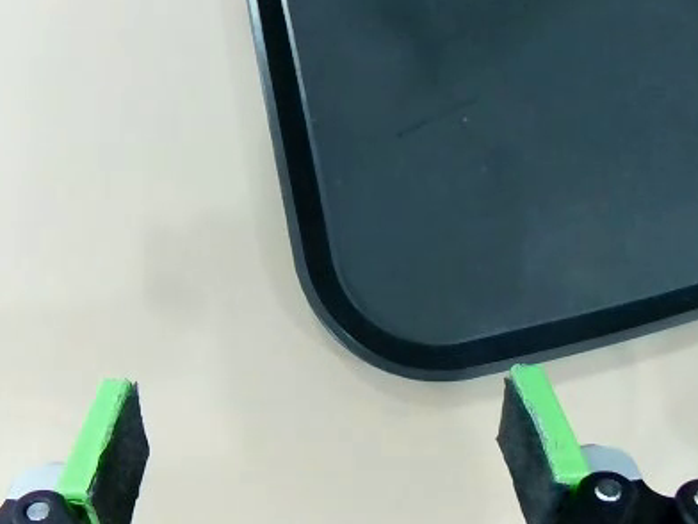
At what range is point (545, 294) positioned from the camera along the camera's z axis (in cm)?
25.9

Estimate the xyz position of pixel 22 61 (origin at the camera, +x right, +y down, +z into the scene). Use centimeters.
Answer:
(-16.6, -10.0, 28.7)

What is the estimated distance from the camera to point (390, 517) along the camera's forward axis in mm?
258

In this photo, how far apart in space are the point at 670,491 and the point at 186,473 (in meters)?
0.21

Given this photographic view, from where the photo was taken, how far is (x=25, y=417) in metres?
0.27

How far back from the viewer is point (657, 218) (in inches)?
10.19

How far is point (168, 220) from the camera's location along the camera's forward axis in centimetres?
27.5

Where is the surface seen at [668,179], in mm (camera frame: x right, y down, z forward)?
(142, -34, 260)

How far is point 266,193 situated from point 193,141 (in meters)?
0.04

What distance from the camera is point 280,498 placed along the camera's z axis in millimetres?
261

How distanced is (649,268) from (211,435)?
0.20m

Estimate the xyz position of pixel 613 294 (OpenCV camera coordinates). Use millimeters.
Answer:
(112, 15, 257)

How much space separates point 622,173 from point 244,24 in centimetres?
18.4

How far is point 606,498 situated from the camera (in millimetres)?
92

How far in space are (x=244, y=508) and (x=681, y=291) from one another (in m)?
0.21

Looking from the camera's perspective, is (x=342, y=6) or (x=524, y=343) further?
(x=342, y=6)

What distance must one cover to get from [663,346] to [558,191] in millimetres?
83

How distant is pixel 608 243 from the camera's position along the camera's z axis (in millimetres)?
259

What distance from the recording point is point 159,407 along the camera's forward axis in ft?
0.88
